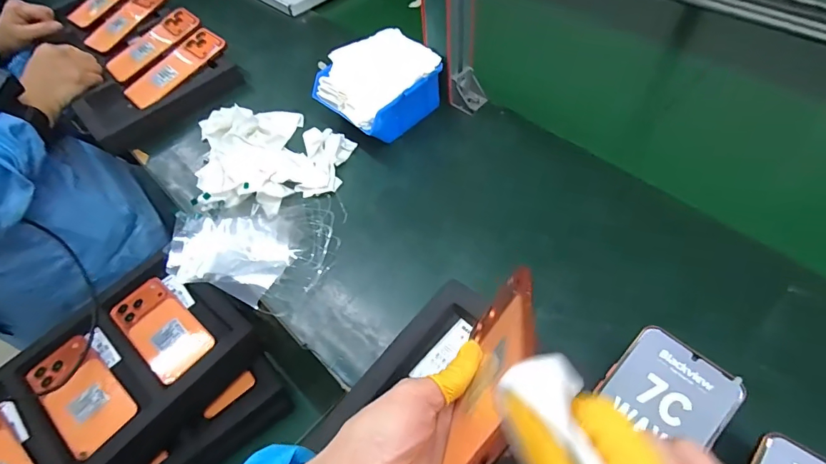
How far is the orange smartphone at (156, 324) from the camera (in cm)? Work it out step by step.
Edges: (129, 294), (192, 366)
True size across the view ≈ 13.1 cm
Apparent size = √((192 − 129)² + (366 − 294)²) = 96 px
Focal length ≈ 440 px
Distance = focal length × true size / apparent size = 440 × 13.1 / 96 = 60.0 cm
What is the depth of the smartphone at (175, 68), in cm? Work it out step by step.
Edges: (132, 103), (218, 35)
True size across the view ≈ 16.9 cm
Apparent size = √((218 − 132)² + (103 − 35)²) = 110 px
Distance = focal length × true size / apparent size = 440 × 16.9 / 110 = 67.6 cm
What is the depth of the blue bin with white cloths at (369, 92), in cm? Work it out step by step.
Edges: (333, 49), (429, 114)
True size across the view ≈ 15.3 cm
Apparent size = √((429 − 333)² + (114 − 49)²) = 116 px
Distance = focal length × true size / apparent size = 440 × 15.3 / 116 = 58.0 cm
